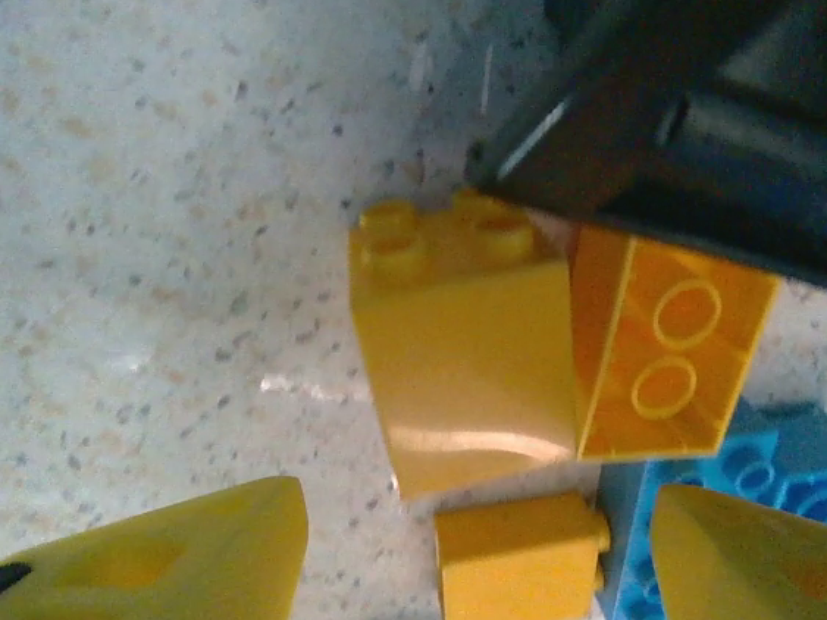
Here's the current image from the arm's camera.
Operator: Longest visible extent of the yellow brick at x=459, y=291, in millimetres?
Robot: approximately 46 mm
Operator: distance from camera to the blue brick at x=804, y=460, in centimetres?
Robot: approximately 12.9 cm
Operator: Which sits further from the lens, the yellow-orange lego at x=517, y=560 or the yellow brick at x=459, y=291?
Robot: the yellow-orange lego
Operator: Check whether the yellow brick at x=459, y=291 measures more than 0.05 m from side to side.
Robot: no
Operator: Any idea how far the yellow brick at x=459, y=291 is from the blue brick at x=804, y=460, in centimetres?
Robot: approximately 9.9 cm
